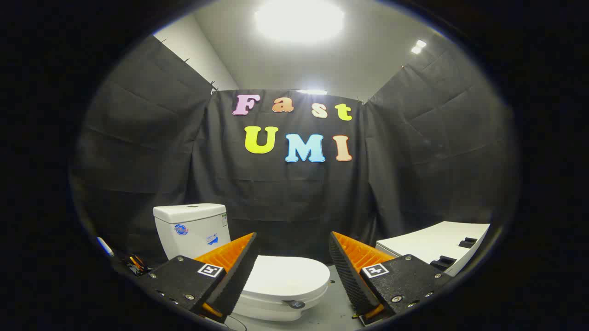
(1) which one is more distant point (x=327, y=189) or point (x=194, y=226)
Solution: point (x=327, y=189)
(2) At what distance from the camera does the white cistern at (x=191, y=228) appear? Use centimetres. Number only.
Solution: 40.5
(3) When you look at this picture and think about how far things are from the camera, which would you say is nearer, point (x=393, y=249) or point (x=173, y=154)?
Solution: point (x=393, y=249)
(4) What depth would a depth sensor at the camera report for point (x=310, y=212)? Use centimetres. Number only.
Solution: 123.5
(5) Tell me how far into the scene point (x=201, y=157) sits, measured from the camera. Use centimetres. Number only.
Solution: 120.1
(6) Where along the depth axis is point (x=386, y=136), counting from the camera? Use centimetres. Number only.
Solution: 119.4
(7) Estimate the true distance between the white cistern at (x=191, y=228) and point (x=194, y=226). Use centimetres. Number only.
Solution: 2.0
